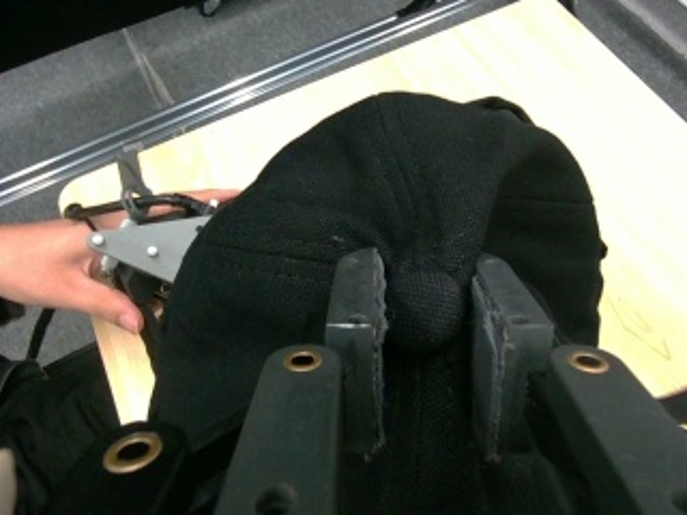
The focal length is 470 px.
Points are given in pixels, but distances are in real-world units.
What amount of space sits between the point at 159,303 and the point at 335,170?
0.25 meters

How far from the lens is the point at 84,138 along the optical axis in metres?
1.31

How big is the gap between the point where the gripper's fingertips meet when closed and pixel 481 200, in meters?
0.03

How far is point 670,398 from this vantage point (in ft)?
1.13

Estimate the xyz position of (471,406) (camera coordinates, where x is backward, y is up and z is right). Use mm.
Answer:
(-97, -31, 27)

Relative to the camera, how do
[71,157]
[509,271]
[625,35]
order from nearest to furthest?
[509,271] < [71,157] < [625,35]

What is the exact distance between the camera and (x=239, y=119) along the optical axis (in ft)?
1.66

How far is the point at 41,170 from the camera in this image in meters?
1.22

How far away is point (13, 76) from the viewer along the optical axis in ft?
4.70

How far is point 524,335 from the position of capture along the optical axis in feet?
0.24

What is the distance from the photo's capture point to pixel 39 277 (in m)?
0.33

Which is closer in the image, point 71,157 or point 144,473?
point 144,473

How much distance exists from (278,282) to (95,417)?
16.44 inches

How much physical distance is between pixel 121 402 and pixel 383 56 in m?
0.43

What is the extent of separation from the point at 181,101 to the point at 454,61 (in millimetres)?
975

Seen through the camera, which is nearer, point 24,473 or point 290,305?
point 290,305

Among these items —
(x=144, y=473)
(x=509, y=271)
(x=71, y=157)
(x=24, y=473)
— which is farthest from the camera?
(x=71, y=157)

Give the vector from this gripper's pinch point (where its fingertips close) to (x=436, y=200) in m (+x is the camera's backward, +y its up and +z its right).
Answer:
(-0.006, 0.021, 0.006)

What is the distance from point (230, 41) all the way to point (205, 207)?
1316mm

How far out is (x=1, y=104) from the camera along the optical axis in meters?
1.39

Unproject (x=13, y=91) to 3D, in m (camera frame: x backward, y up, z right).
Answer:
(-1.405, 0.478, -0.940)

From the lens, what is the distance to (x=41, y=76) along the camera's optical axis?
4.672ft

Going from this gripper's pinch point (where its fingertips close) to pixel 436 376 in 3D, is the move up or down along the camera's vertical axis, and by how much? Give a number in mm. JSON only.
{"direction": "down", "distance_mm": 20}

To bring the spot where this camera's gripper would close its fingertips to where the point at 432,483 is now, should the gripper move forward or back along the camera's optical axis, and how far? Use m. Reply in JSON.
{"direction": "back", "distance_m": 0.018}

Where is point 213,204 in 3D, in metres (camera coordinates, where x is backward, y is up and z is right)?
(-0.315, 0.035, -0.085)

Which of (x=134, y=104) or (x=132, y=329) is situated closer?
(x=132, y=329)

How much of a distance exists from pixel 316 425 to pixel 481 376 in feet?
0.13
